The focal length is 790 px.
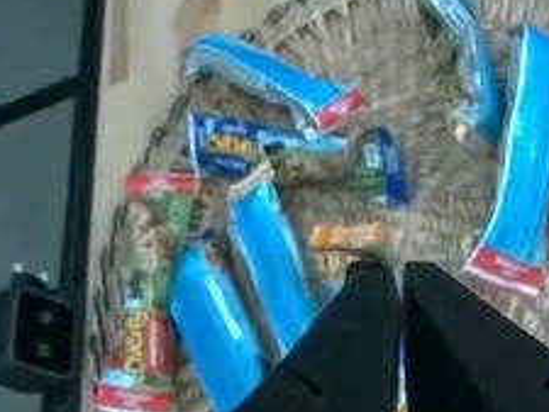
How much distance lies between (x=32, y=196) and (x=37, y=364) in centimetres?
140.5

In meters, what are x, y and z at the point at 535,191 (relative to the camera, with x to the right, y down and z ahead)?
(0.114, -0.006, 0.338)

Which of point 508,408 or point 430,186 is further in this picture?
point 430,186

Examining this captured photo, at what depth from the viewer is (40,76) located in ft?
6.35

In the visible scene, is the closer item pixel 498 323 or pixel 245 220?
pixel 498 323

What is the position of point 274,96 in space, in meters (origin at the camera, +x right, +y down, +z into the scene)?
(0.001, -0.060, 0.430)

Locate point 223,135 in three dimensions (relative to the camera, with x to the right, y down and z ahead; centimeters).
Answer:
(-2.7, -3.9, 43.6)

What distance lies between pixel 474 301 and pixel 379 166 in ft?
0.98

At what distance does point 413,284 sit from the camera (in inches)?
3.81

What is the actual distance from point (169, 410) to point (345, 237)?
122 mm

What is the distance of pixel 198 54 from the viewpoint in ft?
1.55

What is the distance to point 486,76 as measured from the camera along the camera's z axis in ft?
1.22

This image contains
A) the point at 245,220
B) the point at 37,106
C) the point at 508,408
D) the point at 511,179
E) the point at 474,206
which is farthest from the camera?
the point at 37,106

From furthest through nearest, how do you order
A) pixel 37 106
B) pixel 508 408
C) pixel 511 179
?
pixel 37 106, pixel 511 179, pixel 508 408

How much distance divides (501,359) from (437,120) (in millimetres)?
338

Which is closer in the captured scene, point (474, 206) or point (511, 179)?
point (511, 179)

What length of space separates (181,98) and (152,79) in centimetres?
3.9

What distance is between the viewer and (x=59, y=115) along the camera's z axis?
1.84 meters

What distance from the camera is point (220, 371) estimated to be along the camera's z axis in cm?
37.2

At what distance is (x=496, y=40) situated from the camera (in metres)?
0.41

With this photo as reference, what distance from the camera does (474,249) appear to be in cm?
33.7

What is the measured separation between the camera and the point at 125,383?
396 mm

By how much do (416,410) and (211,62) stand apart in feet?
1.29
